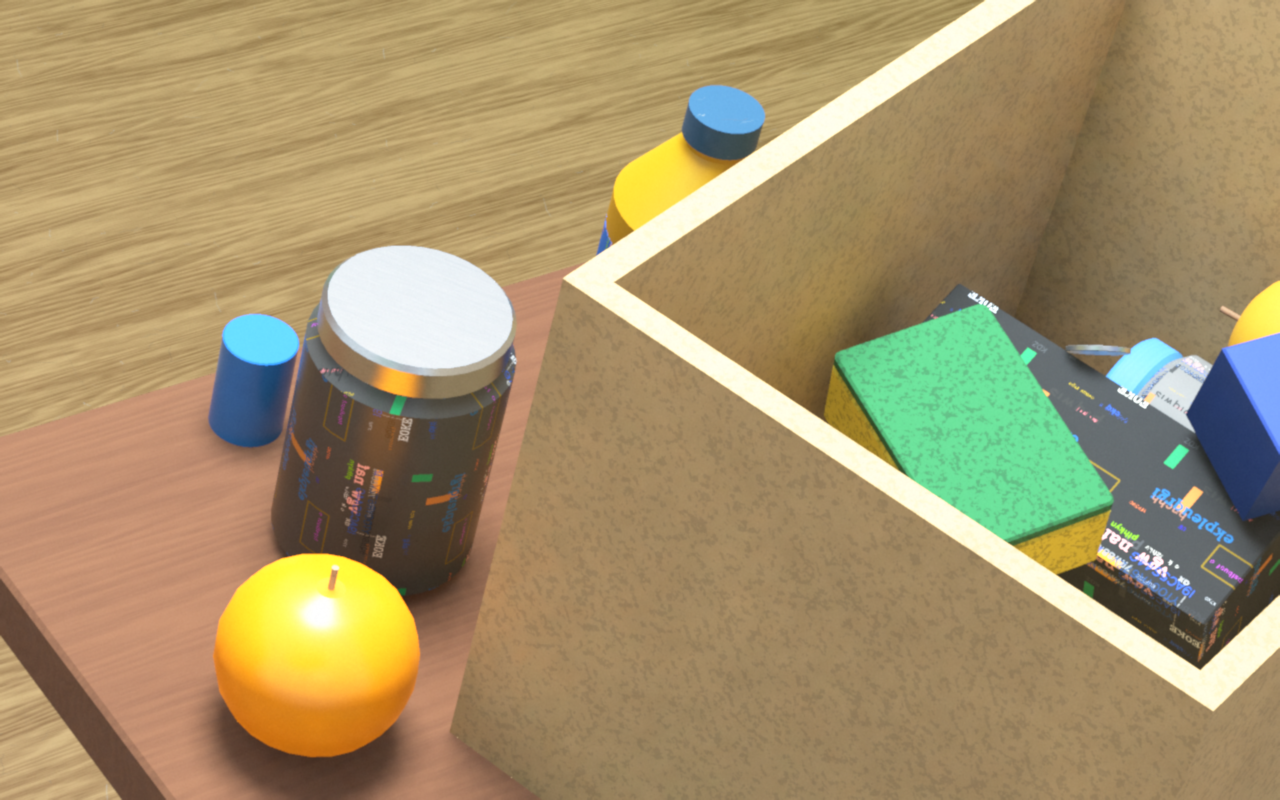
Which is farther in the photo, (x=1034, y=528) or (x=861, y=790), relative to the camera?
(x=1034, y=528)

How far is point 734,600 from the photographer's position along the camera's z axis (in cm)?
126.7

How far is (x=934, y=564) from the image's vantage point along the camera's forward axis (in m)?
1.203

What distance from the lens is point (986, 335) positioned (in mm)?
1403

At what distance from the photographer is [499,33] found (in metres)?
3.029

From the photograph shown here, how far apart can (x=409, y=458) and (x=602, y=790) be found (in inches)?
5.57

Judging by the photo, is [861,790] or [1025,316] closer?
[861,790]

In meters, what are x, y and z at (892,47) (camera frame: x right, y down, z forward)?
(0.210, -0.293, 3.129)

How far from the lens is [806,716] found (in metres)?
1.270

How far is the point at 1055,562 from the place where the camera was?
4.516 ft

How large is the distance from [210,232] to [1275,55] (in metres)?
1.398

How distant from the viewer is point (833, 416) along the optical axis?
1411mm

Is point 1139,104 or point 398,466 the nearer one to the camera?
point 398,466

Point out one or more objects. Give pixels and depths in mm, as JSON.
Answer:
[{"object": "cylinder", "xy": [253, 380], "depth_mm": 1461}, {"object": "jar", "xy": [396, 415], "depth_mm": 1368}]

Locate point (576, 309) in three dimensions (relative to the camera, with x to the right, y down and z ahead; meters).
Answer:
(-0.021, -0.030, 1.252)

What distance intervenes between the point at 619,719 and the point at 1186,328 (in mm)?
369

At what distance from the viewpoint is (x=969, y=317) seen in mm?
1407

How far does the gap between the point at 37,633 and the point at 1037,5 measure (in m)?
0.445
